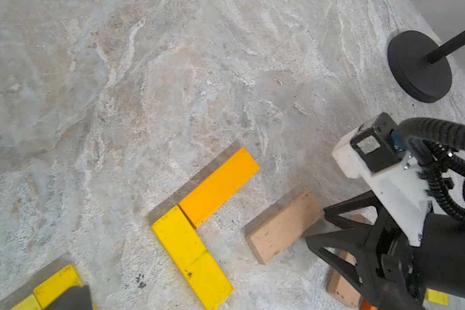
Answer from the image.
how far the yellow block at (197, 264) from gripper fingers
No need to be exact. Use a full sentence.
The Euclidean distance from the gripper fingertips to the yellow block at (197, 264) is 19 cm.

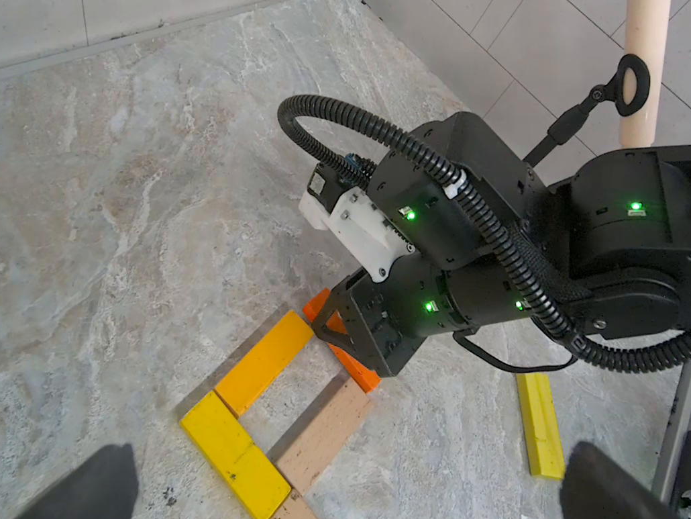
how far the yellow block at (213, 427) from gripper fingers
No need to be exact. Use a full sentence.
The Euclidean distance from the gripper fingertips to the yellow block at (213, 427) is 27 cm.

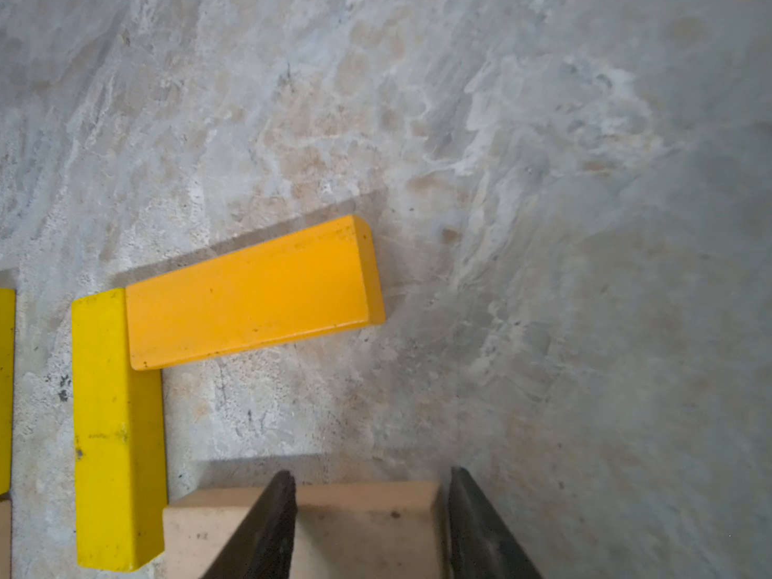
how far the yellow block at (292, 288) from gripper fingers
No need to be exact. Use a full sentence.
The Euclidean distance from the gripper fingertips to the yellow block at (292, 288) is 5 cm.

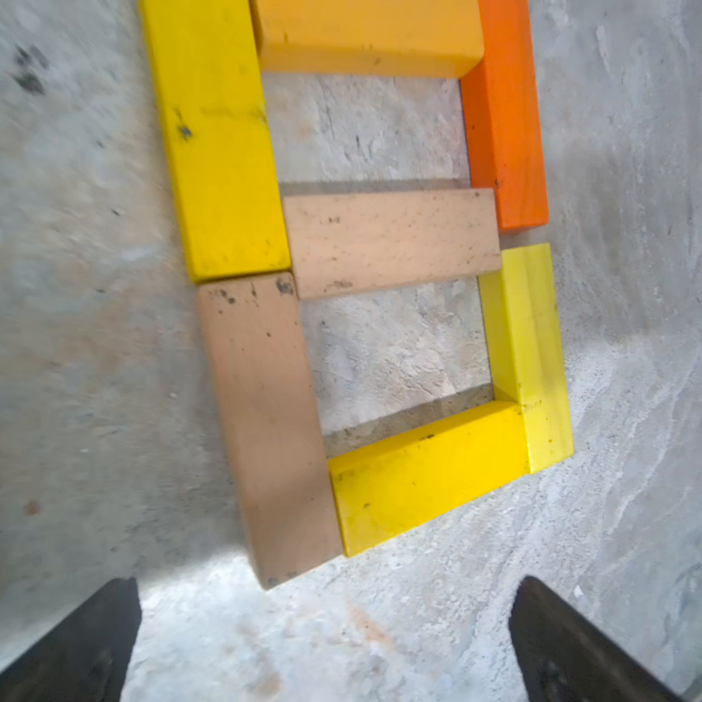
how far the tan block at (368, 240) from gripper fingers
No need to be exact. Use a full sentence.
The Euclidean distance from the gripper fingertips to the tan block at (368, 240) is 10 cm.

